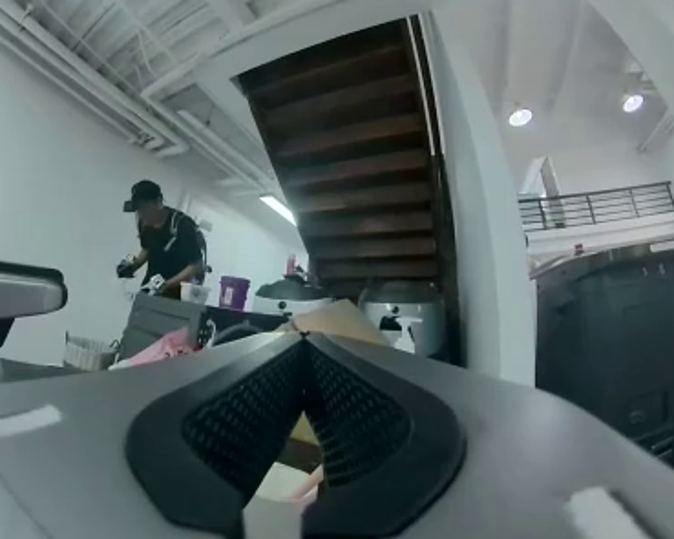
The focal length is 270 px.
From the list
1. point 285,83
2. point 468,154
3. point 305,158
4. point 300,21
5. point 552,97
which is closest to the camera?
point 468,154

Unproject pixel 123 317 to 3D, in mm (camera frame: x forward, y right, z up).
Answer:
(2083, -1856, -513)

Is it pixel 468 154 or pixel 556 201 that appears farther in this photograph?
pixel 556 201

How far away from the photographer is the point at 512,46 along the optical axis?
2881 mm

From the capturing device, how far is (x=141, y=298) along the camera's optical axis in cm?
111.9

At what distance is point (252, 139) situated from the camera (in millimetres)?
2126

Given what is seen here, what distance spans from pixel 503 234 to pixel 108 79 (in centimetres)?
287.6

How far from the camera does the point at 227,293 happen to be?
1347mm

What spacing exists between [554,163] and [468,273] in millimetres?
4897

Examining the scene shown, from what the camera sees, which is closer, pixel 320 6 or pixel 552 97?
pixel 320 6

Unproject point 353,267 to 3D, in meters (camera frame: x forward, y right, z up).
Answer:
(2.672, 0.158, 0.015)

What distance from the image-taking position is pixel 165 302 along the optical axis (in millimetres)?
1054

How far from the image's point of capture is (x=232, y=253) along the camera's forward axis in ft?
10.384

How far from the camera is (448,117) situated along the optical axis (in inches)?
50.61

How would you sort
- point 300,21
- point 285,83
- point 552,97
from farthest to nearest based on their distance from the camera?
point 552,97 → point 285,83 → point 300,21

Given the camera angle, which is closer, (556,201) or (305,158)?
(305,158)

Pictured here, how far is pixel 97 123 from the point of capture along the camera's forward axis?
1636 millimetres

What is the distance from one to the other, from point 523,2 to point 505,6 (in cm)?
25.7

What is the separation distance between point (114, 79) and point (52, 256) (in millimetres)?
1557

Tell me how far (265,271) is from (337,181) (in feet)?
6.637

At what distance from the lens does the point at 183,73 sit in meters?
1.331

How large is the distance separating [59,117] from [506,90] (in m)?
6.043

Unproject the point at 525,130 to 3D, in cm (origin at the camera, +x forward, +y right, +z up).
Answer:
(441.8, 375.3, 247.3)
